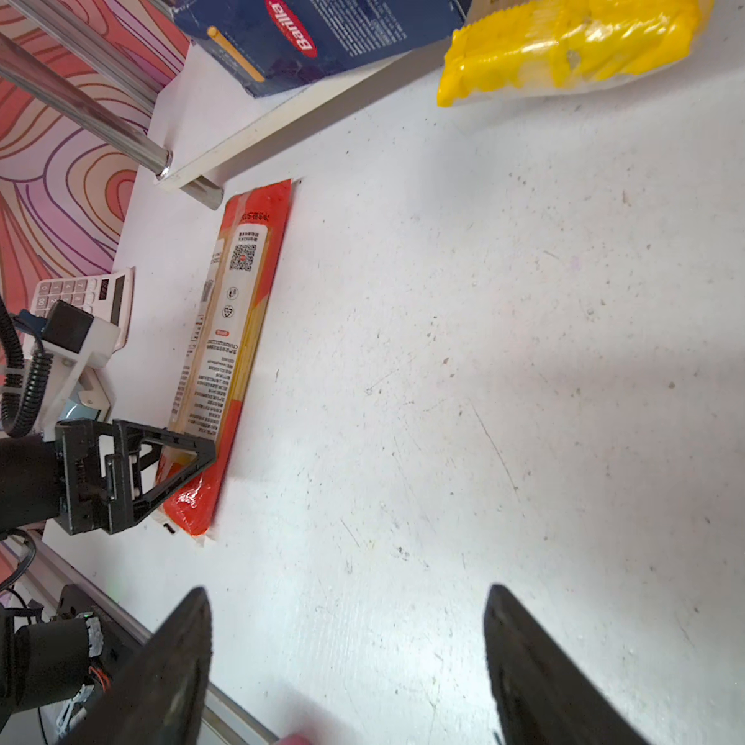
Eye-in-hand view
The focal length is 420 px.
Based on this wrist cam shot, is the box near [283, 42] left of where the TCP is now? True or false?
True
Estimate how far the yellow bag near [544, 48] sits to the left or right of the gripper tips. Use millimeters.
Right by 76 mm
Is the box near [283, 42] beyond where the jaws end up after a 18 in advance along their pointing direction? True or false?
False
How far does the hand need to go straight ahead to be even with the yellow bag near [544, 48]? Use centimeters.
Approx. 12.1 cm
